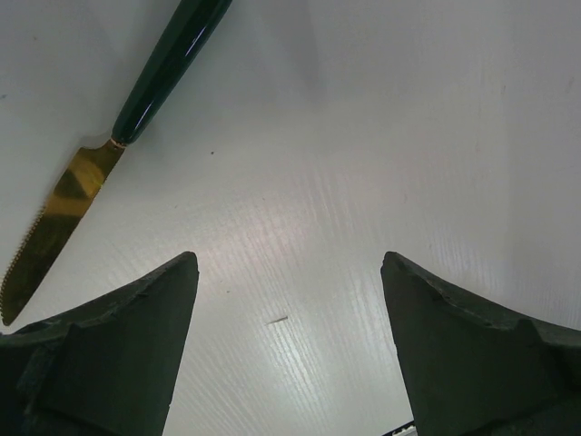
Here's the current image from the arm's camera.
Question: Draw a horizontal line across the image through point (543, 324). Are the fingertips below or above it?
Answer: above

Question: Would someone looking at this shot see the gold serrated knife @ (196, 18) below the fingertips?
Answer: no

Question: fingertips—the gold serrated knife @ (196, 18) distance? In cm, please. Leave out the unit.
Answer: 10.2

